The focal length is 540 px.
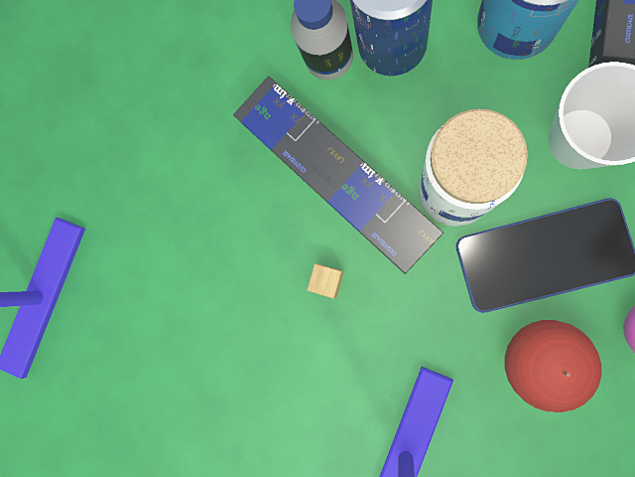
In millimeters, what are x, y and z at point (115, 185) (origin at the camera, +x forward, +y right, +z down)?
(549, -204, -54)

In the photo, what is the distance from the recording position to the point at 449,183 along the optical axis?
35.2 centimetres

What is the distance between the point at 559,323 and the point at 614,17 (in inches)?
10.43

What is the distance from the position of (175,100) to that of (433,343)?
348 millimetres

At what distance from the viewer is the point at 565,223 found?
18.62 inches

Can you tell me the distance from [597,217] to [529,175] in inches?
2.73

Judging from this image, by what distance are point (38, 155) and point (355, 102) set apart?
13.08 inches

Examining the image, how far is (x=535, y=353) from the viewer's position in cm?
41.8

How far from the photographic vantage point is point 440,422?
0.48 m

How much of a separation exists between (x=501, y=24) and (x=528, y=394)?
304mm

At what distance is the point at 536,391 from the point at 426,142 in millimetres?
238

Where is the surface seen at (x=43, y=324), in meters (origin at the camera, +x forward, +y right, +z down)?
(0.540, -0.271, 0.085)

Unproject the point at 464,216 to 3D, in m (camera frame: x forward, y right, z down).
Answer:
(0.410, 0.114, -0.017)

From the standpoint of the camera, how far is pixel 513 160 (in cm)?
34.7

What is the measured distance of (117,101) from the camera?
0.56 metres

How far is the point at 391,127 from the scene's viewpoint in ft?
1.68

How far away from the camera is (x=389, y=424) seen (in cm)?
49.2

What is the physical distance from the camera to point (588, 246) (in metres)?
0.47
